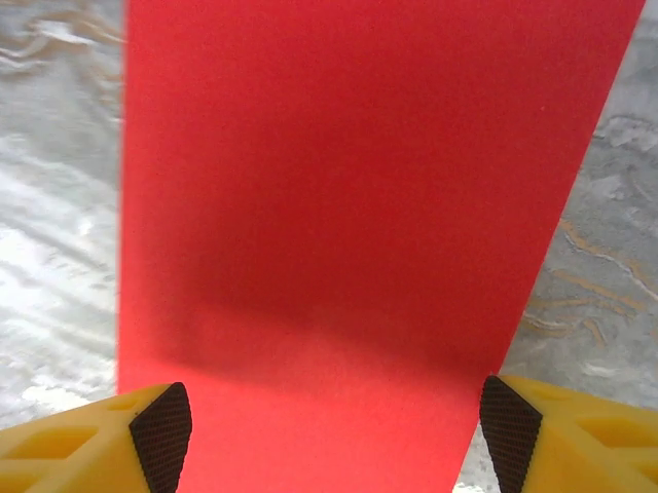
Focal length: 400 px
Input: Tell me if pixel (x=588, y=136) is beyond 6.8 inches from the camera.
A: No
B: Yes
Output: A: No
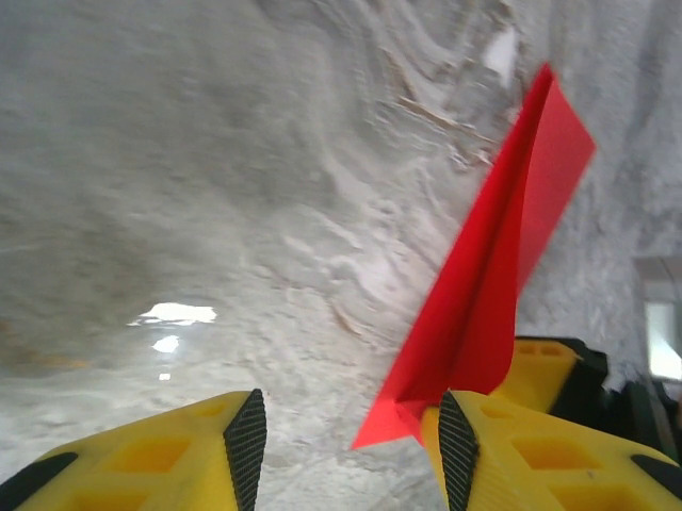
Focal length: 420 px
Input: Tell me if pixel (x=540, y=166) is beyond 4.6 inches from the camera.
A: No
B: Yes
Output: B: Yes
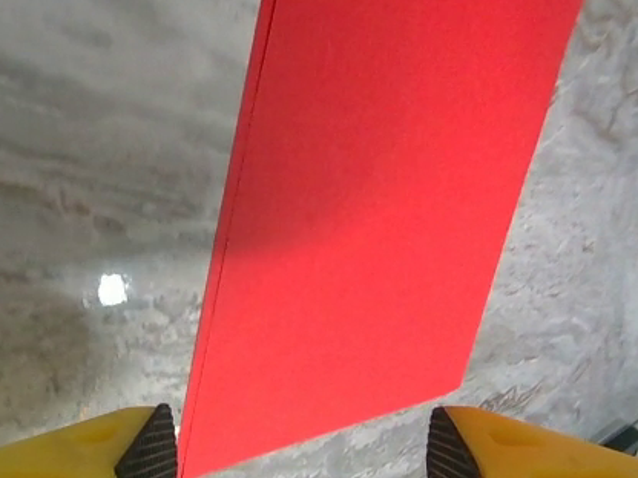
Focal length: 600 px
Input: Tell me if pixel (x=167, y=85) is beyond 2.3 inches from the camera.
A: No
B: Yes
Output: B: Yes
